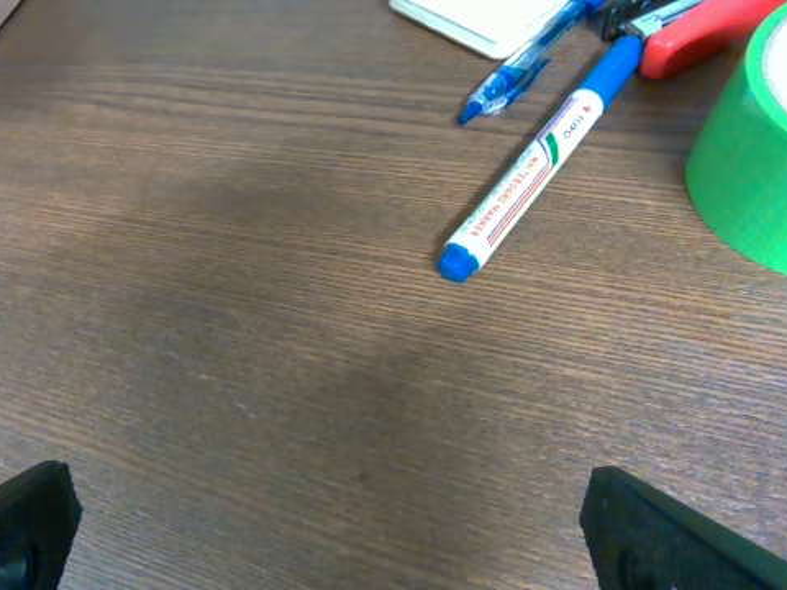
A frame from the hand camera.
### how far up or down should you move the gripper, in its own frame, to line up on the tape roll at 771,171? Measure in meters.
Up: 0.038 m.

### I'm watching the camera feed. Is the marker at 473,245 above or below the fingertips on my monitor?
Above.

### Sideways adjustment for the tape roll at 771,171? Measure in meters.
Right: 0.137 m.

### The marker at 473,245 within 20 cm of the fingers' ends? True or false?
True.

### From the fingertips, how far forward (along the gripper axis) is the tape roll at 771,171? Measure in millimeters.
95 mm.

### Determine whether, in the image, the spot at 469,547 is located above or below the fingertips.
Below.

